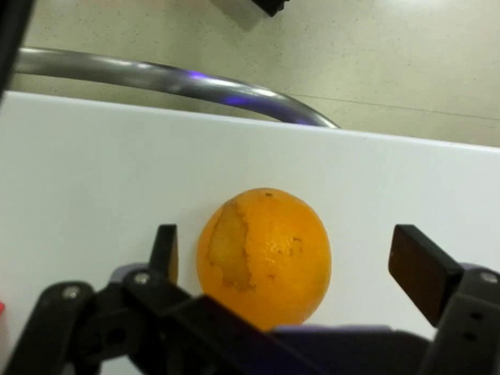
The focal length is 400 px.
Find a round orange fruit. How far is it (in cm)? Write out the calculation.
Pixel: (263, 243)
Edge pixels: (211, 218), (324, 293)
Size in pixels = √((324 − 211)² + (293 − 218)²) = 136 px
Actual size ≈ 8.0 cm
Depth = focal length × actual size / size in pixels = 400 × 8.0 / 136 = 23.5 cm
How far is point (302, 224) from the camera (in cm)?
22.7
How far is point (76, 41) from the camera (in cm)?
107.4
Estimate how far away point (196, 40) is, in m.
1.09
